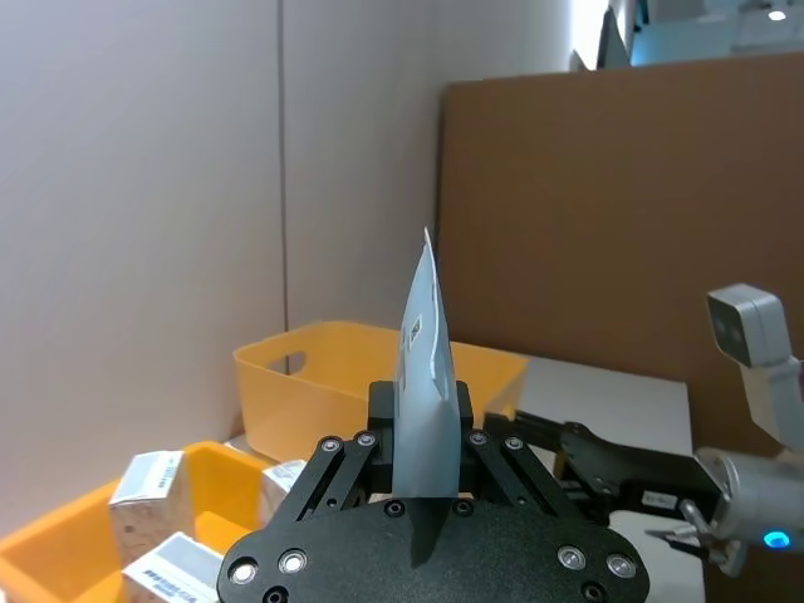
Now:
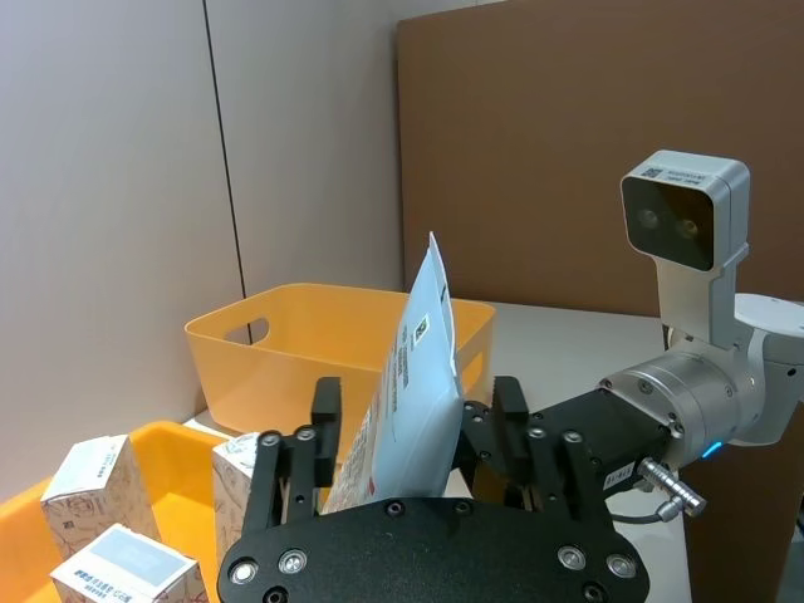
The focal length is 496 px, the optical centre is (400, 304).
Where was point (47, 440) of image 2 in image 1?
[102, 449]
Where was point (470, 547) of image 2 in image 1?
on the gripper
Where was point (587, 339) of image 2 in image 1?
[612, 398]
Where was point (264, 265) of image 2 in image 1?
[307, 301]
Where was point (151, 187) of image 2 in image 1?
[218, 224]
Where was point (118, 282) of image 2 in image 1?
[180, 308]
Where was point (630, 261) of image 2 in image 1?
[658, 325]
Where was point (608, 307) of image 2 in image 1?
[634, 367]
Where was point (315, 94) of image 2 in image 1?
[368, 147]
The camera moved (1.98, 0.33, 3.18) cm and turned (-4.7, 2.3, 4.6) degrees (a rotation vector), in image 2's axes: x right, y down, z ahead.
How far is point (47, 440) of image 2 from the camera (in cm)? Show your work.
Match in image 1: (102, 449)
Lens distortion: small
Without the rotation = (102, 449) rotated by (4.7, -2.3, -4.6) degrees = (93, 433)
Shift in x = 93 - 47 = 46 px
Pixels from centre = 93 - 400 = -307 px
Depth = (focal length * move right - pixels from centre * move ahead) / shift = (496 * 1.98 - (-307) * 3.18) / 46 = (982.08 - (-976.26)) / 46 = 1958.34 / 46 = 42.6 cm
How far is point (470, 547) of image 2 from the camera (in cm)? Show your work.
Match in image 1: it moves with the camera, so can't triangulate
Depth ≈ 12.4 cm
